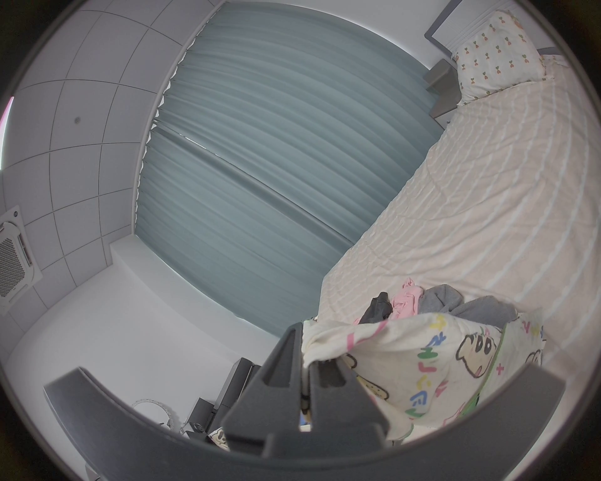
- Calculate the distance from the spot at (x=241, y=177) to the spot at (x=275, y=289). Report lengths in m. No need to be exact. Tell me briefly.
- approx 1.2 m
- Calculate the distance from the spot at (x=200, y=249) to the spot at (x=233, y=303). Report lengths in m. No need to be exact. Tell me briefly.
- approx 0.8 m
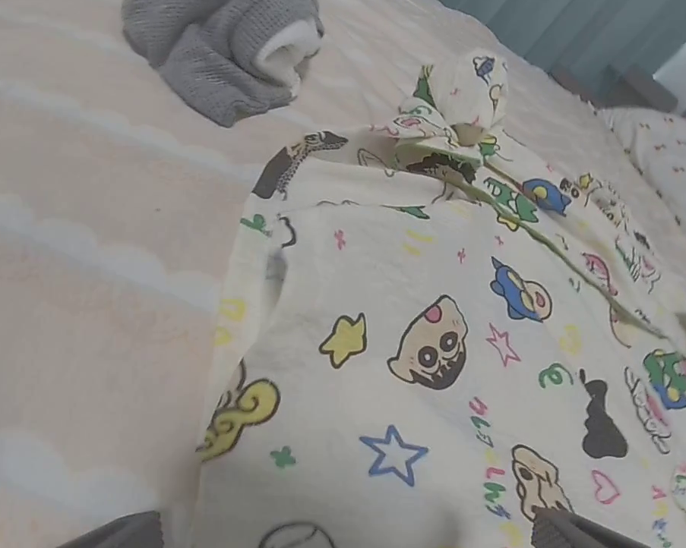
- Calculate the distance from the spot at (x=57, y=298) to the spot at (x=497, y=535). Report lengths in m. No need to be exact. Tell me briefly.
- approx 0.2 m
- Calculate the distance from the spot at (x=459, y=180) to the spot at (x=207, y=2). Report lengths in m. No need to be exact. Tell me briefly.
- approx 0.2 m
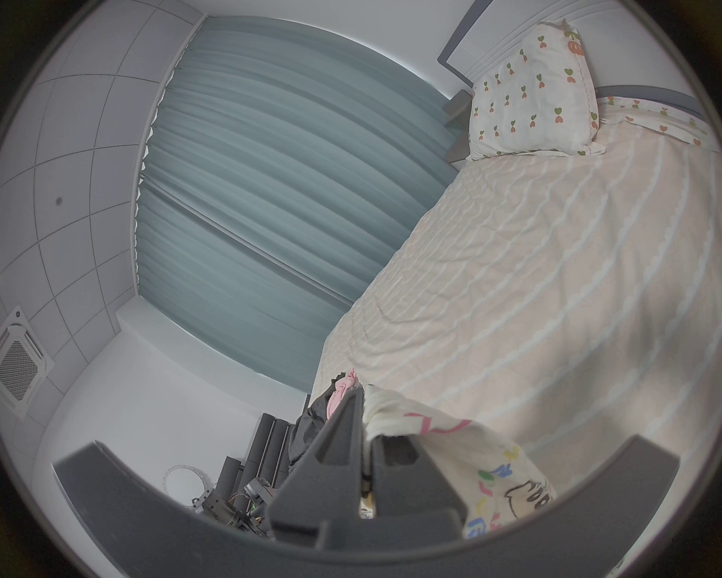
- Calculate the distance from the spot at (x=270, y=212) to the spot at (x=473, y=181). Report lengths in m. No need to be exact. Tell me briefly.
- approx 1.3 m
- Calculate the distance from the spot at (x=314, y=288) to the spot at (x=355, y=180). Report lengths in m. No need to be exact. Tell me briefly.
- approx 0.9 m
